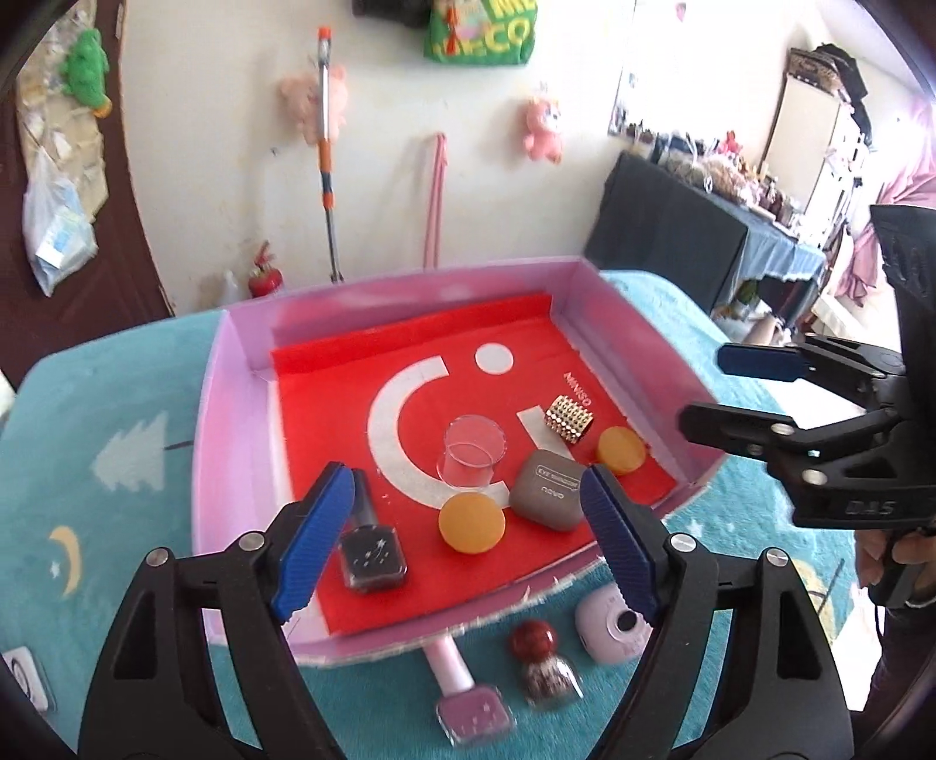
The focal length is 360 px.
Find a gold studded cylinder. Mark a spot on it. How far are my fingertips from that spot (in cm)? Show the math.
Where the fingertips would meet: pixel (464, 467), depth ≈ 13.1 cm
Gold studded cylinder: pixel (569, 420), depth ≈ 24.1 cm
Forward = object depth - fingertip depth = 24.1 - 13.1 = 11.0 cm
Right of the fingertips ≈ 7.2 cm
Down from the fingertips ≈ -0.2 cm
Straight-line distance = sqrt(forward^2 + right^2 + down^2) = sqrt(11.0^2 + 7.2^2 + (-0.2)^2) = 13.1 cm
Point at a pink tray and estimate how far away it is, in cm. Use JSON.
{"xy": [234, 350], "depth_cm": 22.7}
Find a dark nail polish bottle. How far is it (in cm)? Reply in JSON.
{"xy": [372, 556], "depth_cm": 16.5}
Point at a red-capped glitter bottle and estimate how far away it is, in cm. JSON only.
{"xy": [542, 667], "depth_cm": 13.2}
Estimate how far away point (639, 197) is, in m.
1.170
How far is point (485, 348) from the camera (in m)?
0.309
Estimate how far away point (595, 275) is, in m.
0.302
